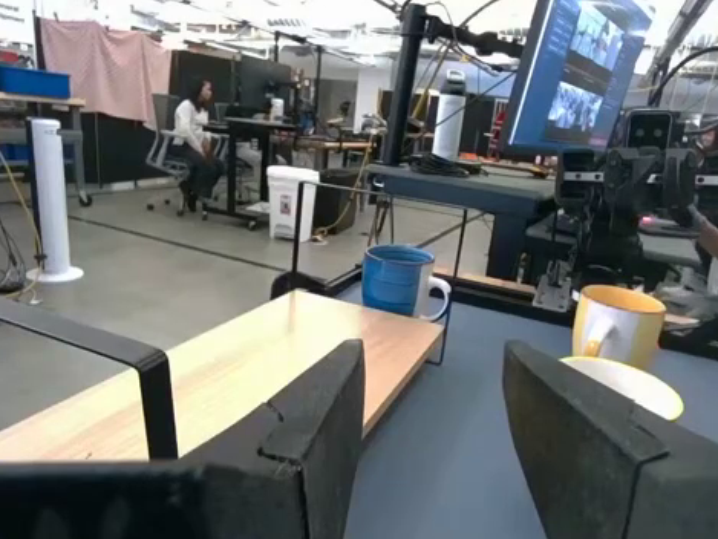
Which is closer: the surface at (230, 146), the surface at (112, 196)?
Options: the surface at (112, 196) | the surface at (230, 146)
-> the surface at (230, 146)
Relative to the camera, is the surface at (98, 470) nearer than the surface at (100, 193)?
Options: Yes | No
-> Yes
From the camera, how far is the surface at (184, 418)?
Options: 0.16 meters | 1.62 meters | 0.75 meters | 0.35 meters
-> 0.35 meters
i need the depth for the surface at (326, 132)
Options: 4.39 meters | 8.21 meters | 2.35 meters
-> 4.39 meters
